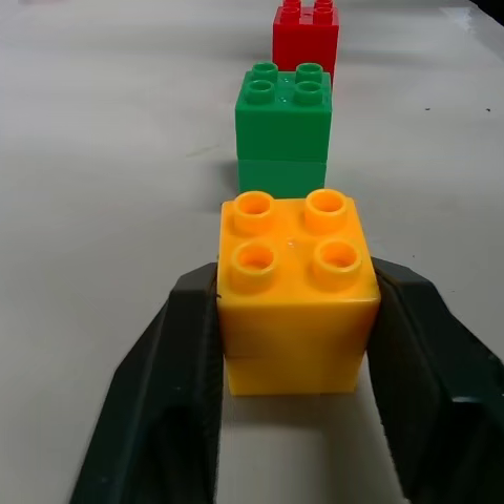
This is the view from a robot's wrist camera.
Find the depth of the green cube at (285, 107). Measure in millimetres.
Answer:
128
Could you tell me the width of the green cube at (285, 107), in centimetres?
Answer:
2.9
